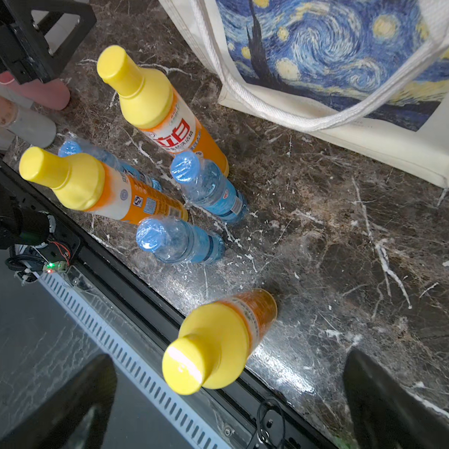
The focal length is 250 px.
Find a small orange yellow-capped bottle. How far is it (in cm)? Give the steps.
Pixel: (89, 186)
Endpoints: (91, 212), (114, 169)
Apparent size = sqrt((114 - 91)**2 + (212 - 169)**2) = 49 px
Physical size ~ 4.7 cm
Depth = focal length * physical size / apparent size = 250 * 4.7 / 49 = 24.0 cm
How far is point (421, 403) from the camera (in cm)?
29.4
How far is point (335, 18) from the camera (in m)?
0.216
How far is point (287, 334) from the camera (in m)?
0.350
